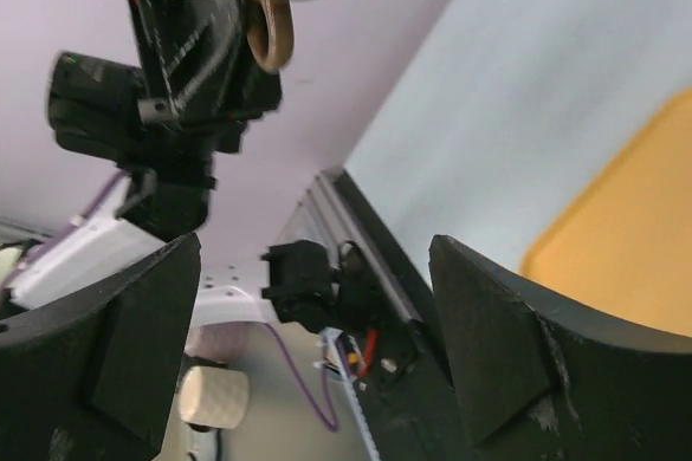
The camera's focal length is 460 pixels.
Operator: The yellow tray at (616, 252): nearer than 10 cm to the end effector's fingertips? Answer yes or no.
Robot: no
